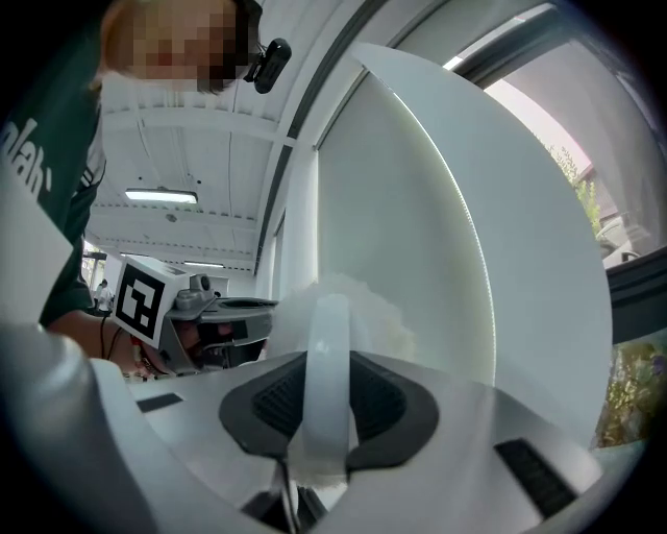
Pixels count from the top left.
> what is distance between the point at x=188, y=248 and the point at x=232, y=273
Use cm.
Roughly 213.6 cm.
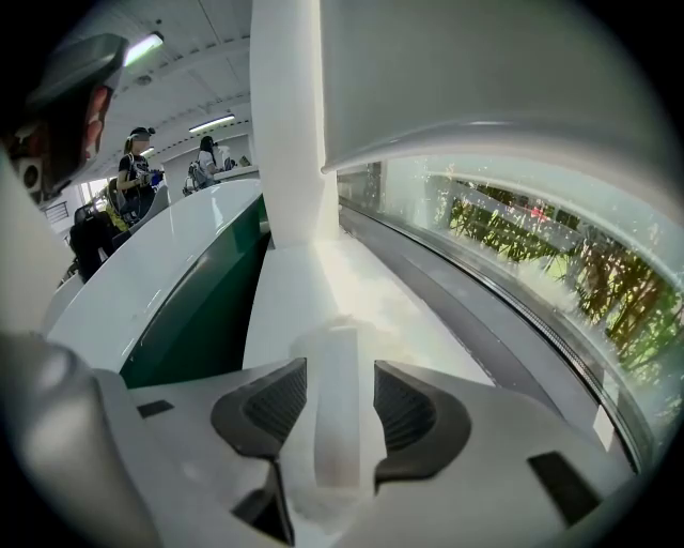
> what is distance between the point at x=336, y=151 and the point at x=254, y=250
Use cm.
Roughly 36.6 cm.
